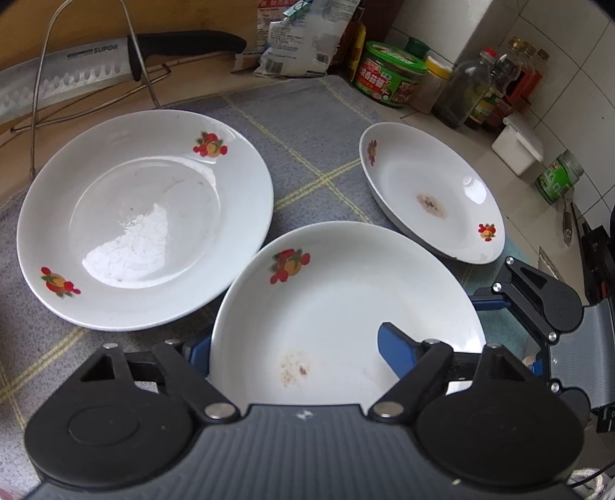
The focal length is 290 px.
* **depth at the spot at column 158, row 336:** 14.4 cm.
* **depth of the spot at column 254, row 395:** 12.7 cm.
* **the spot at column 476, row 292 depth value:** 19.1 cm.
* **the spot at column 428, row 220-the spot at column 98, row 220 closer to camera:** The spot at column 98, row 220.
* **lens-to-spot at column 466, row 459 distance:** 3.9 cm.
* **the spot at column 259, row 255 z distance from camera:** 14.9 cm.
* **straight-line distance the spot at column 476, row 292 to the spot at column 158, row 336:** 22.2 cm.
